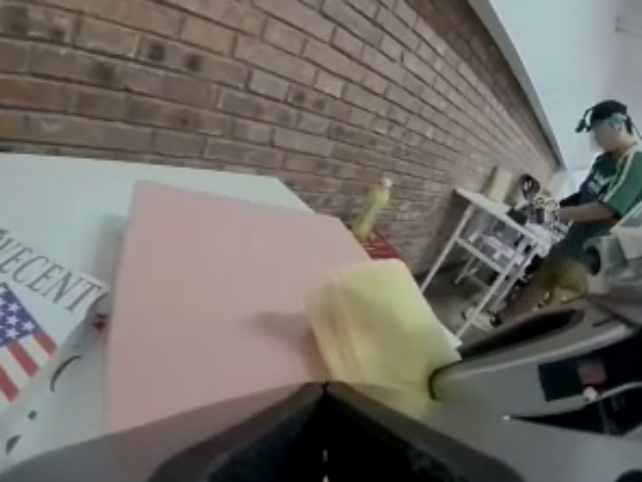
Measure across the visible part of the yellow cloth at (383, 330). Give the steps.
Real span ≈ 6.9 cm
Opposite edges: (327, 367), (426, 304)
Apparent span = √((426 - 327)² + (367 - 304)²) = 117 px
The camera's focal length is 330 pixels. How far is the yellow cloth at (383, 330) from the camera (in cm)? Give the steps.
Depth = focal length × real span / apparent span = 330 × 6.9 / 117 = 19.5 cm
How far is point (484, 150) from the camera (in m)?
1.814
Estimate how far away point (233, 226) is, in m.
0.293
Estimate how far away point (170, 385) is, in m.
0.141
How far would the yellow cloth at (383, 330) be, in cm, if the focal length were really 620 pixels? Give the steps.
Depth = focal length × real span / apparent span = 620 × 6.9 / 117 = 36.6 cm
